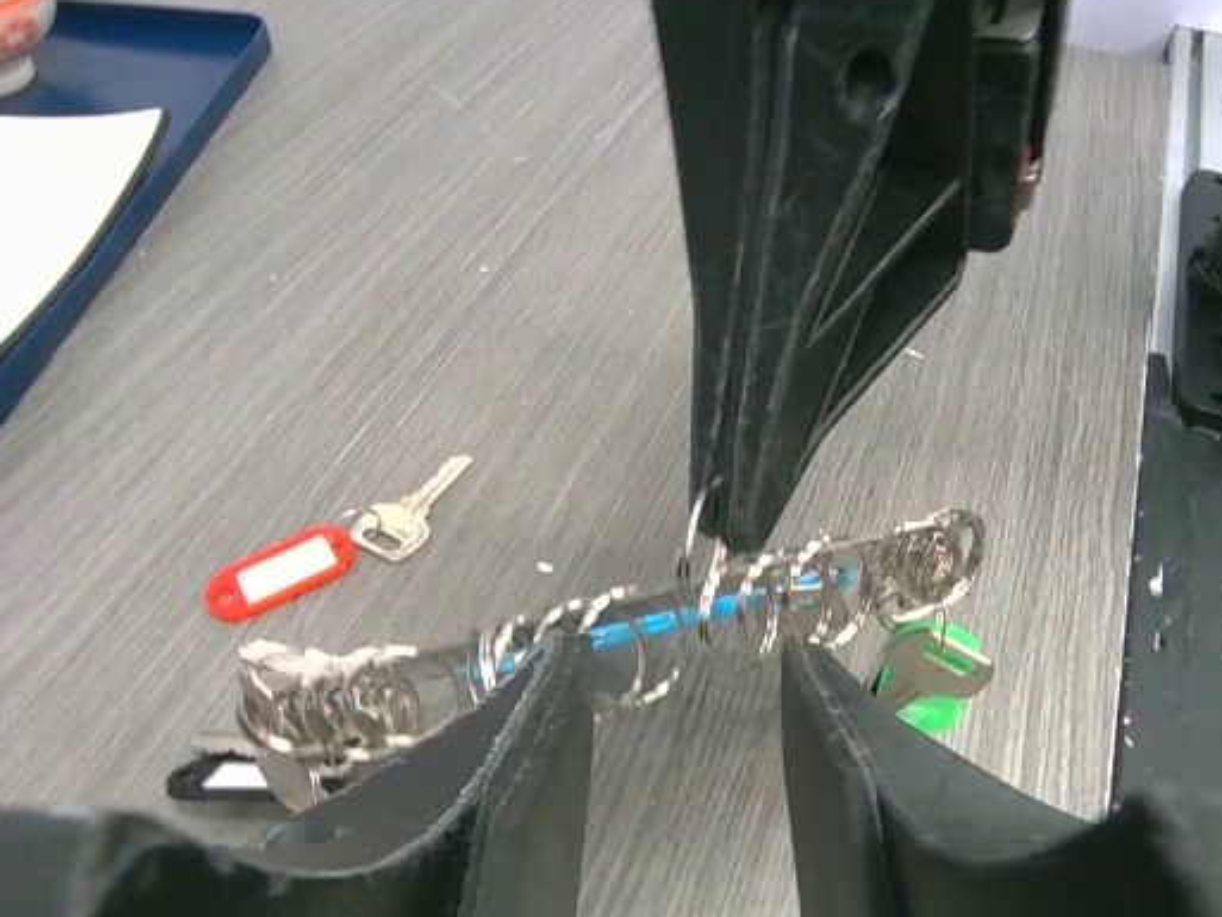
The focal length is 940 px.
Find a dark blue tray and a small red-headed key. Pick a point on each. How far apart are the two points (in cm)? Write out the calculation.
Dark blue tray: pixel (110, 55), depth ≈ 52.1 cm
Small red-headed key: pixel (315, 556), depth ≈ 30.9 cm
Difference in the image plane ≈ 34.7 cm
Depth difference = 52.1 − 30.9 = 21.2 cm
Distance = √(difference in the image plane² + depth difference²) = √(34.7² + 21.2²) = 40.7 cm
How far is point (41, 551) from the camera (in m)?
0.308
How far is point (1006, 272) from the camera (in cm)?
43.8
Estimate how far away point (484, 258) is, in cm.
42.3
